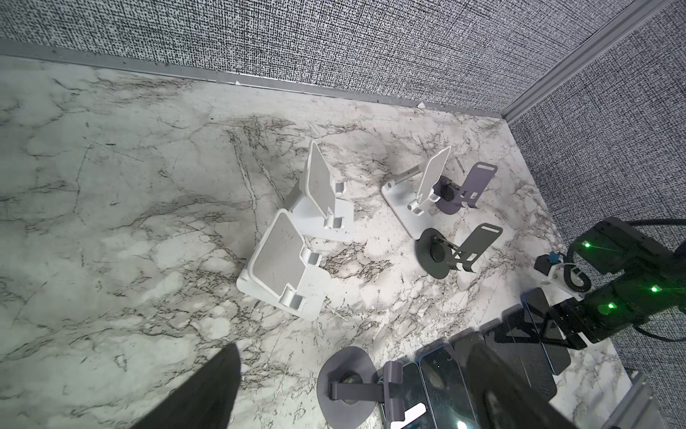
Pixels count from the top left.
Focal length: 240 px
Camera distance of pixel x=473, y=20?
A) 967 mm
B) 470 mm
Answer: B) 470 mm
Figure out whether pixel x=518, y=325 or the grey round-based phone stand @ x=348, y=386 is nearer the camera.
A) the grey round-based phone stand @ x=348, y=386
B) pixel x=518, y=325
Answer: A) the grey round-based phone stand @ x=348, y=386
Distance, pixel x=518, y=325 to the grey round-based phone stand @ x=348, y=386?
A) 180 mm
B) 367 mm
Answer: B) 367 mm
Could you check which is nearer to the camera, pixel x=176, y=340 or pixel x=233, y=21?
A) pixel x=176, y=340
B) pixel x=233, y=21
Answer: A) pixel x=176, y=340
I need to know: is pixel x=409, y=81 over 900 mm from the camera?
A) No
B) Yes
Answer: A) No
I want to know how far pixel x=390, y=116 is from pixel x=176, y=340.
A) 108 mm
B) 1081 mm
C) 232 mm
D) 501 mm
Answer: D) 501 mm
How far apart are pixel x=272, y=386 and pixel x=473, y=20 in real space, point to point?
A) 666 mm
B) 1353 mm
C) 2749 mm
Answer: A) 666 mm
